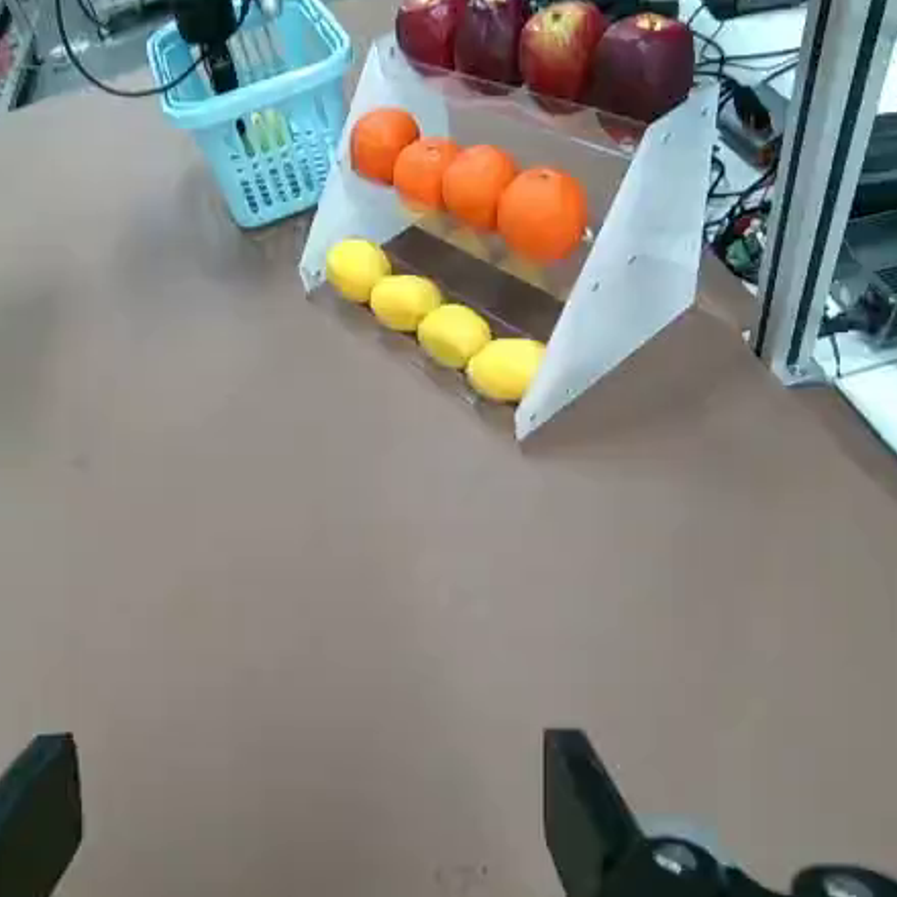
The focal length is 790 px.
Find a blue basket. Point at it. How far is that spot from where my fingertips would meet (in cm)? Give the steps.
Where the fingertips would meet: pixel (318, 734), depth ~ 15.6 cm
Blue basket: pixel (266, 133), depth ~ 92.5 cm
Forward = object depth - fingertip depth = 92.5 - 15.6 = 76.9 cm
Right of the fingertips ~ -10.4 cm
Down from the fingertips ~ -43.6 cm
Distance = sqrt(forward**2 + right**2 + down**2) = sqrt(76.9**2 + (-10.4)**2 + (-43.6)**2) = 89.0 cm
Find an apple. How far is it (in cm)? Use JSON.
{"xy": [429, 17], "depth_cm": 72.8}
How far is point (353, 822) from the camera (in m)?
0.506
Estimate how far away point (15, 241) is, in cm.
116.0
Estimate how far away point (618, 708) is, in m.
0.517
